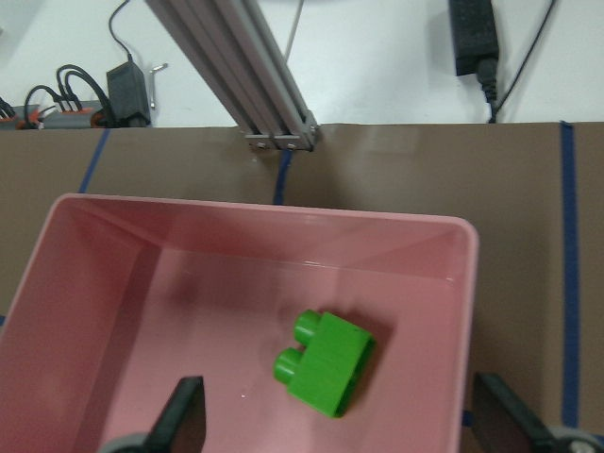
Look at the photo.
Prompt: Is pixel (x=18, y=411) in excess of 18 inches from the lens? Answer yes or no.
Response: No

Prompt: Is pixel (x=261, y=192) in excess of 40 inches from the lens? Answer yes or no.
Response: No

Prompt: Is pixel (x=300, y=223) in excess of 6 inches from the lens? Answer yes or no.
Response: Yes

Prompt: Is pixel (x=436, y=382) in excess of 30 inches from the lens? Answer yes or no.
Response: No

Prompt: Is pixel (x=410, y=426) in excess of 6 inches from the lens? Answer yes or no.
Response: Yes

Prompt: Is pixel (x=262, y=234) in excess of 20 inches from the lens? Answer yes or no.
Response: No

